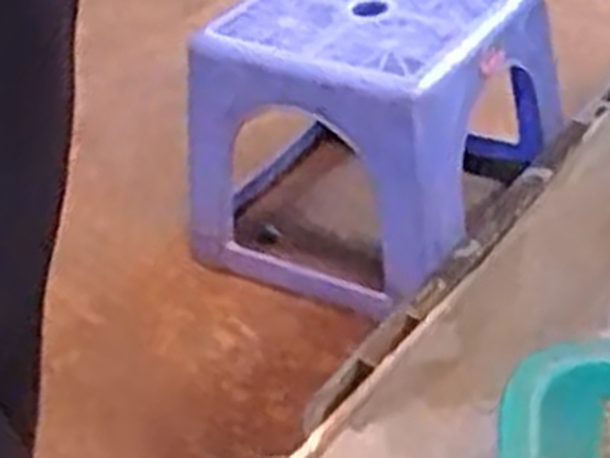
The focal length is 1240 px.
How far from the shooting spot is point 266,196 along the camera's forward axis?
3.885ft

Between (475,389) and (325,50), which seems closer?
(475,389)

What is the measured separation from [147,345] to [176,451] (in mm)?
125

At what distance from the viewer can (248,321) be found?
101.2 centimetres

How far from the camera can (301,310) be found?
39.81 inches

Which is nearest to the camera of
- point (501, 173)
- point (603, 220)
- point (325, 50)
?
point (603, 220)

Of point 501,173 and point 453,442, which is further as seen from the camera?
point 501,173

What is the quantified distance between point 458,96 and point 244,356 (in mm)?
266

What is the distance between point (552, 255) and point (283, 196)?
1.355 feet

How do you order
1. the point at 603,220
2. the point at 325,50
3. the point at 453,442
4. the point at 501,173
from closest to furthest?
the point at 453,442
the point at 603,220
the point at 325,50
the point at 501,173

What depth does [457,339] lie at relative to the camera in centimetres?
75.3

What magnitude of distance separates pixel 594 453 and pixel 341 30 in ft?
1.552

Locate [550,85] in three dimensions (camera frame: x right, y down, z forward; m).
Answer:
(0.209, -0.122, 1.042)

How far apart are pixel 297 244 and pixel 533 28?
0.278 metres

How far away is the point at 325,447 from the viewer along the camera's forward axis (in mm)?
689

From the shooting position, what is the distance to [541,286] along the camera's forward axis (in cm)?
78.5

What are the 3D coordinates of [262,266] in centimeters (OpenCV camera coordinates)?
(-3.5, 3.1, 104.6)

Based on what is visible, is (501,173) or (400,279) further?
(501,173)

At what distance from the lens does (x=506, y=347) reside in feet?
2.432

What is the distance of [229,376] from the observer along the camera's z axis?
3.174 feet

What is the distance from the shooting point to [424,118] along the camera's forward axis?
87.9 centimetres

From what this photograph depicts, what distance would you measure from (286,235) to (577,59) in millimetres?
511

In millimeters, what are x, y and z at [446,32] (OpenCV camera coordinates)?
(108, -151, 941)
